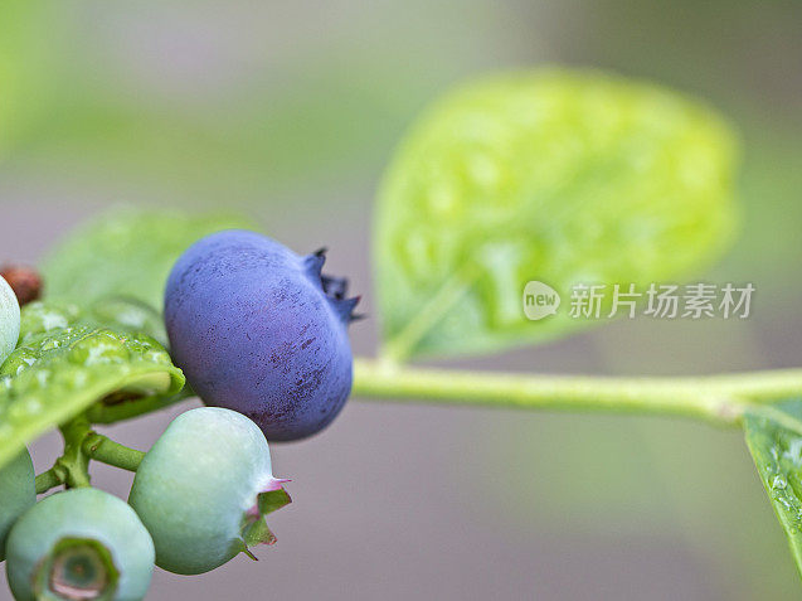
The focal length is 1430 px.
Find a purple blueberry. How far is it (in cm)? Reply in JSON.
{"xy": [261, 331], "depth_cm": 9.2}
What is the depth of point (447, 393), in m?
0.114
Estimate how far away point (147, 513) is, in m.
0.084
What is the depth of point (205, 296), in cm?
9.3
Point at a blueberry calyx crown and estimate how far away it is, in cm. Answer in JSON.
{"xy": [333, 287], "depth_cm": 10.1}
